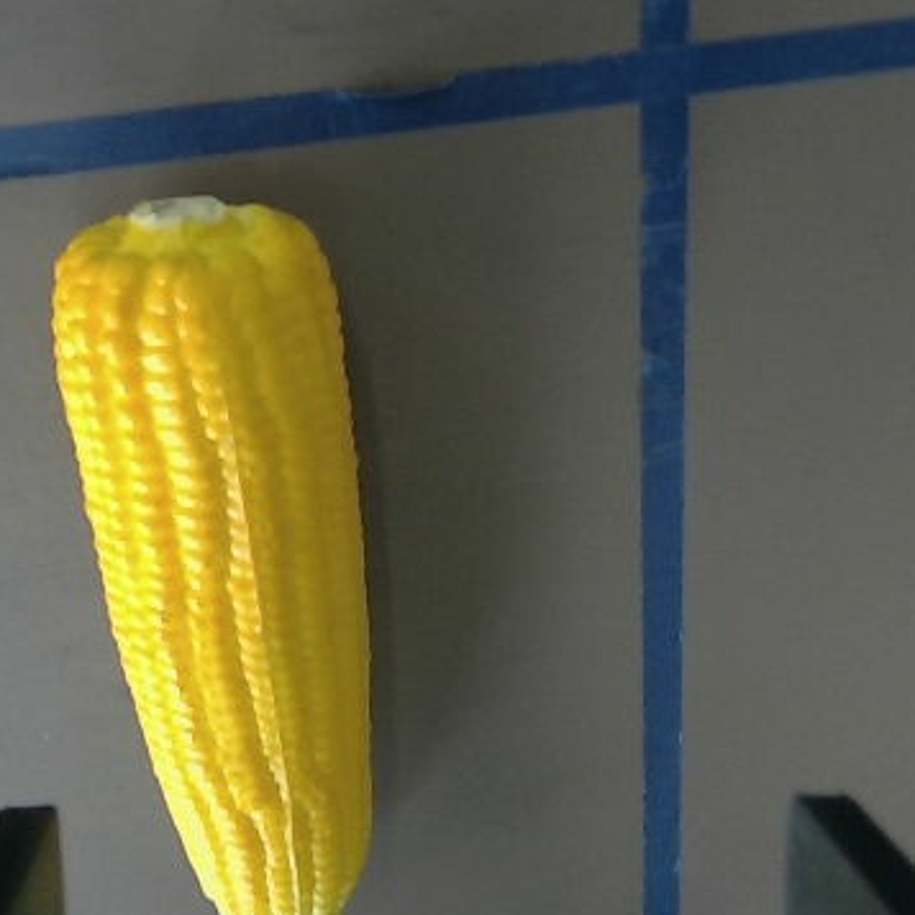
left or right to line up w/ the corn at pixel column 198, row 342? Format: JSON
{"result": "left"}
Forward gap along the tool axis between gripper tips and the corn? In centimeters, please. Format: JSON
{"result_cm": 3.9}
Vertically, in the tool's frame, how far is it from the tool tip's line to the corn? In centimeters, please. Format: JSON Positive means down.
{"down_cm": -6.4}
